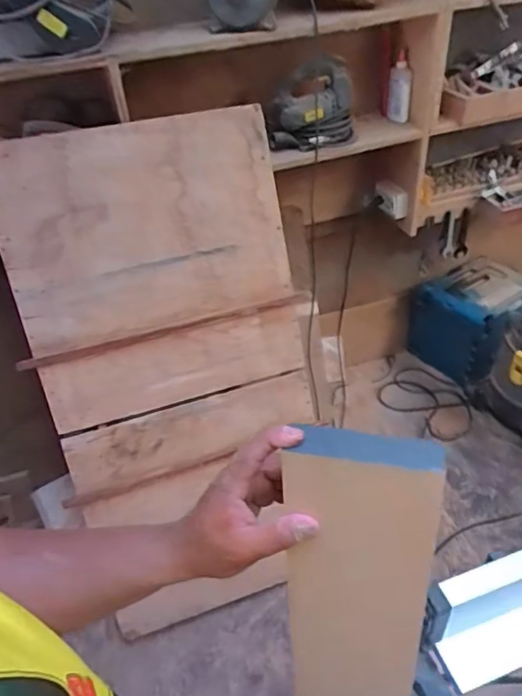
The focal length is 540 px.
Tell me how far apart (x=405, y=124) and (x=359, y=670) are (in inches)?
49.46

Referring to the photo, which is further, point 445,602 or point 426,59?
point 426,59

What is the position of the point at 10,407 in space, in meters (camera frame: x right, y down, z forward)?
(-0.687, 0.164, 1.469)

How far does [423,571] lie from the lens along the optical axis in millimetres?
424

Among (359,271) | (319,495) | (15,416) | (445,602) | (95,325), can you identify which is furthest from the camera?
(359,271)

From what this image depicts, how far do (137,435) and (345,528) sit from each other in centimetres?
90.1

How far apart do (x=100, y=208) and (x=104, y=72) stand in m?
0.27

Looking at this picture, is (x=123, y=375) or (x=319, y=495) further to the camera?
(x=123, y=375)

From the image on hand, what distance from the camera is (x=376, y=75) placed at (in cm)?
130.1

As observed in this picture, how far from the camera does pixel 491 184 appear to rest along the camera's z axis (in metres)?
1.62

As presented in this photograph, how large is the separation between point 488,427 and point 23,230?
1.64 m

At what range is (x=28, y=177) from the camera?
105.4 cm

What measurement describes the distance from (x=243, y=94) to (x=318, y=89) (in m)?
0.17

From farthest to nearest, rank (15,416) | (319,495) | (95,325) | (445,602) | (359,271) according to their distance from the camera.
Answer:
(359,271), (15,416), (95,325), (445,602), (319,495)

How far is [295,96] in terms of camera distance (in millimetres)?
1239

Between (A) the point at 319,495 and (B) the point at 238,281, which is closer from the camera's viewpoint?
(A) the point at 319,495

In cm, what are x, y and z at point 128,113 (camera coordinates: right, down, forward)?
(-29.8, -52.9, 120.6)

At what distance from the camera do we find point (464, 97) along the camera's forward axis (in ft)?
4.44

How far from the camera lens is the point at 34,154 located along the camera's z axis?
1.04 meters

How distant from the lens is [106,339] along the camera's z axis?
3.872 ft

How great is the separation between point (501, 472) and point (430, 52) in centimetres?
120.2

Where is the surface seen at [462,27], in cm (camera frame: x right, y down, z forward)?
(46.3, -73.7, 123.3)

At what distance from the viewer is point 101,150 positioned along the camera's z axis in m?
1.05
